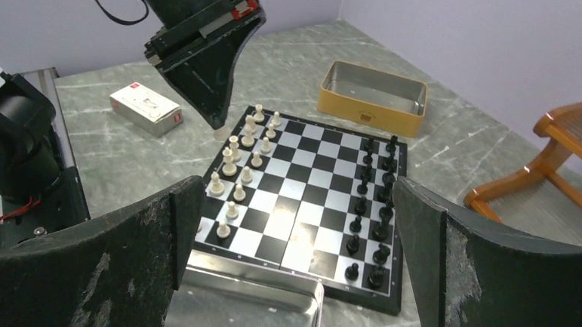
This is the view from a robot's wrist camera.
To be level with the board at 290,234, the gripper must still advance 3.8 inches.
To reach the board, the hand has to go left.
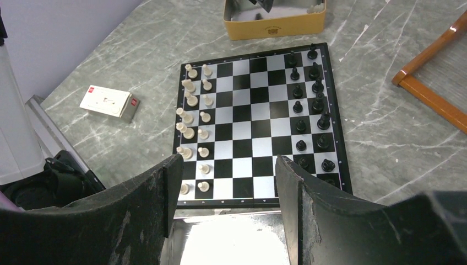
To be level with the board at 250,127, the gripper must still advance 7.2 inches.
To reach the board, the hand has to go right.
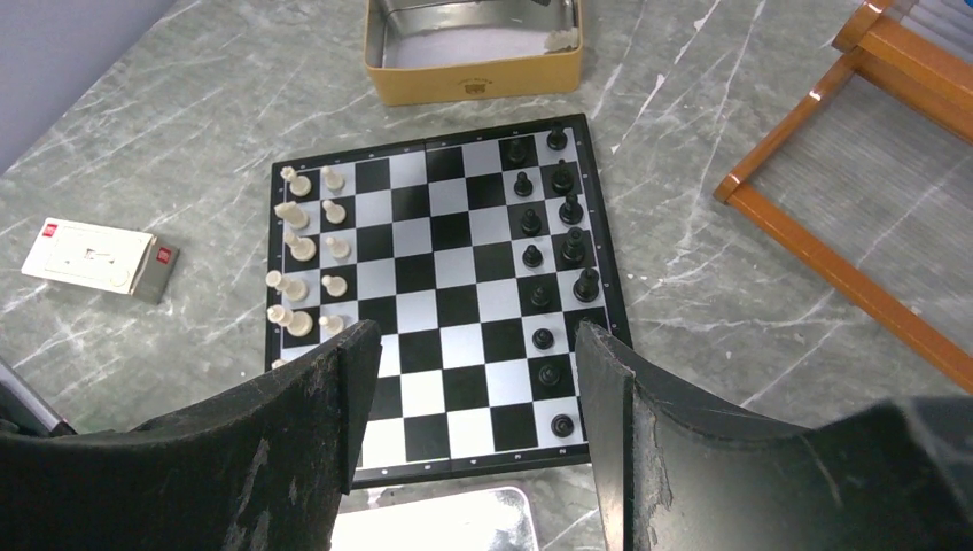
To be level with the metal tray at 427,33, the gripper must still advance 16.4 inches.
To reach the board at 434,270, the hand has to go left.
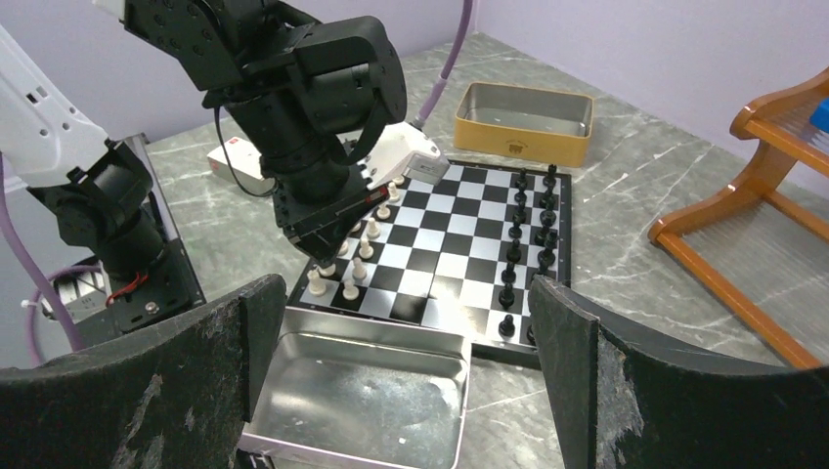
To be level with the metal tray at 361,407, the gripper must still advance 1.6 inches.
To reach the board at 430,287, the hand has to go right.
